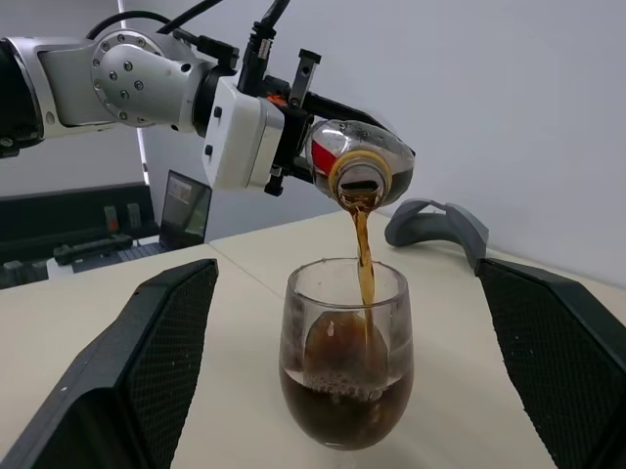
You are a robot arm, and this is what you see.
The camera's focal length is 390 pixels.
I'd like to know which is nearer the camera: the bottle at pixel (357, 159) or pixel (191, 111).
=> the bottle at pixel (357, 159)
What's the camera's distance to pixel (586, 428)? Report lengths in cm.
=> ~6.3cm
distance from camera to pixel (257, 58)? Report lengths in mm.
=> ~177mm
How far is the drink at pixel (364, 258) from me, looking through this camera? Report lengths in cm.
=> ~21.3cm
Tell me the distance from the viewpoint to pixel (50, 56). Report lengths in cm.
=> ~22.9cm
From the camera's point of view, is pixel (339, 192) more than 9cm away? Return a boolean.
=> true
